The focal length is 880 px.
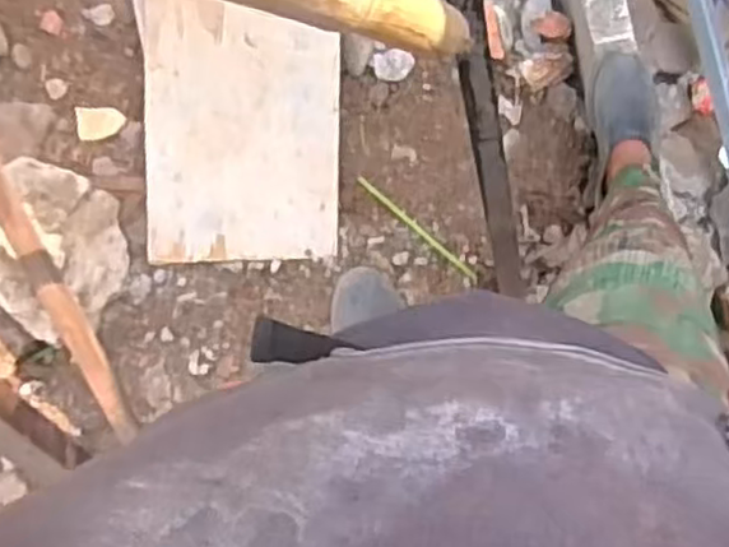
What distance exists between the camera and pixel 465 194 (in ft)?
4.727

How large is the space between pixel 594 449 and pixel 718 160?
1.490 metres

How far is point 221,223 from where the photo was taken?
147.5 centimetres

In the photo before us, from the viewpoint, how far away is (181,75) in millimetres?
1441

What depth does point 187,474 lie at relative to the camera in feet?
0.910

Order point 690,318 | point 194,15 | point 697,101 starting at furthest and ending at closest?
1. point 697,101
2. point 194,15
3. point 690,318

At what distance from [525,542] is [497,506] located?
18 mm

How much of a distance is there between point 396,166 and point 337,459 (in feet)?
3.847

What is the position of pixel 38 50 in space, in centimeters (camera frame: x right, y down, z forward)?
(-51.6, -36.8, 152.4)

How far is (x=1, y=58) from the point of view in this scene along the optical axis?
1.511m

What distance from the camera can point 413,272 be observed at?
1.443m

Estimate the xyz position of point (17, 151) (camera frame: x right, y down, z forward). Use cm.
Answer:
(-54.5, -20.2, 152.6)

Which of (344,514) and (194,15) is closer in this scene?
(344,514)

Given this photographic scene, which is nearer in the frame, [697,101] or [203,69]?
[203,69]

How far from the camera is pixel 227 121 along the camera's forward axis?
57.11 inches

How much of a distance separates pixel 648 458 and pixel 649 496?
23mm

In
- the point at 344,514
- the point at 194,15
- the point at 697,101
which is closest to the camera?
the point at 344,514

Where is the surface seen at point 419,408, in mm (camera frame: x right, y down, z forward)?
(22, 49, 324)

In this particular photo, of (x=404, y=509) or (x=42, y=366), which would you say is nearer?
(x=404, y=509)

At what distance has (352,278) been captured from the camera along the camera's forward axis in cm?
143.5

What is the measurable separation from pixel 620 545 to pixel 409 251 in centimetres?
119.7

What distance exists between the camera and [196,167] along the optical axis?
147.1 centimetres

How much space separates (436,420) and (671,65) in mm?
1518
